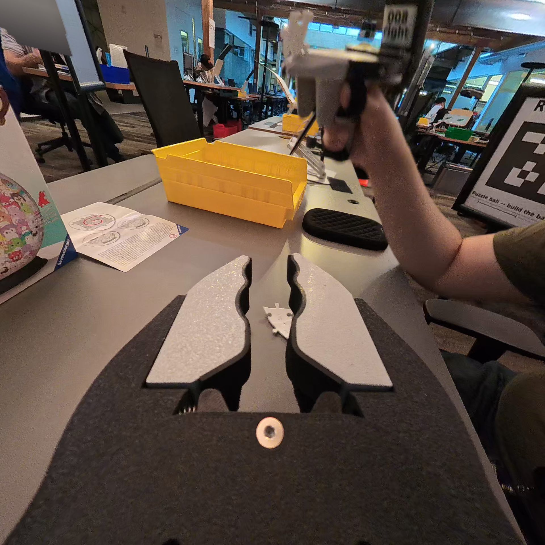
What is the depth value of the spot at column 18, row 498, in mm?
144
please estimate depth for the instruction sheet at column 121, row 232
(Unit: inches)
15
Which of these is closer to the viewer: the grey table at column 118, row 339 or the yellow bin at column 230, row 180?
grey table
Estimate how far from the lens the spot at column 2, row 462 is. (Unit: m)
0.15
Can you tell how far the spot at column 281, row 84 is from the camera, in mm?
1745
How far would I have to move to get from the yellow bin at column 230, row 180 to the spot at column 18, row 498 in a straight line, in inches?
17
